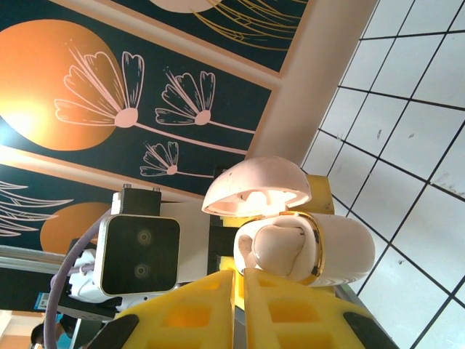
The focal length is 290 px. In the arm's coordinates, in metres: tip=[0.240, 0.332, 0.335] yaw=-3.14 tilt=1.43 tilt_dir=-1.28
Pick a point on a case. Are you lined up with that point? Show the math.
Case: at (341, 251)
Spot straight below the gripper: right of the picture
Offset right in the picture ≈ 0.027 m (measured in the arm's xy plane; from this camera angle, the point appears left of the landing spot)
Offset up in the picture ≈ 0.003 m
Picture right, in the arm's axes = (cos(yaw), sin(yaw)) = (cos(-3.14), sin(-3.14)) = (-1.000, -0.002)
Picture up, in the arm's axes = (-sin(yaw), cos(yaw)) = (0.002, -1.000)
Move = offset right · picture right + offset up · picture up = 0.027 · (-1.000, -0.002) + 0.003 · (0.002, -1.000) = (-0.027, -0.003) m
New position = tip + move = (0.240, 0.332) + (-0.027, -0.003) = (0.213, 0.329) m
Distance to move = √((-0.027)² + (-0.003)²) = 0.027 m
Lined up (within 0.02 m)? 0.027 ≥ 0.02, so no
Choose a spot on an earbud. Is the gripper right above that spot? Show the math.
Earbud: at (272, 248)
Spot straight below the gripper: right of the picture
Offset right in the picture ≈ 0.015 m (measured in the arm's xy plane; from this camera angle, the point appears left of the landing spot)
Offset up in the picture ≈ 0.006 m
Picture right, in the arm's axes = (cos(yaw), sin(yaw)) = (cos(-3.14), sin(-3.14)) = (-1.000, -0.002)
Picture up, in the arm's axes = (-sin(yaw), cos(yaw)) = (0.002, -1.000)
Move = offset right · picture right + offset up · picture up = 0.015 · (-1.000, -0.002) + 0.006 · (0.002, -1.000) = (-0.015, -0.006) m
New position = tip + move = (0.240, 0.332) + (-0.015, -0.006) = (0.225, 0.326) m
Distance to move = √((-0.015)² + (-0.006)²) = 0.016 m
Lined up (within 0.02 m)? 0.016 < 0.02, so yes
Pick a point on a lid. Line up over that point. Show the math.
Lid: at (254, 182)
Spot straight below the gripper: right of the picture
Offset right in the picture ≈ 0.029 m (measured in the arm's xy plane; from this camera angle, the point appears left of the landing spot)
Offset up in the picture ≈ 0.016 m
Picture right, in the arm's axes = (cos(yaw), sin(yaw)) = (cos(-3.14), sin(-3.14)) = (-1.000, -0.002)
Picture up, in the arm's axes = (-sin(yaw), cos(yaw)) = (0.002, -1.000)
Move = offset right · picture right + offset up · picture up = 0.029 · (-1.000, -0.002) + 0.016 · (0.002, -1.000) = (-0.029, -0.016) m
New position = tip + move = (0.240, 0.332) + (-0.029, -0.016) = (0.211, 0.316) m
Distance to move = √((-0.029)² + (-0.016)²) = 0.033 m
Lined up before moving (within 0.02 m)? 0.033 ≥ 0.02, so no
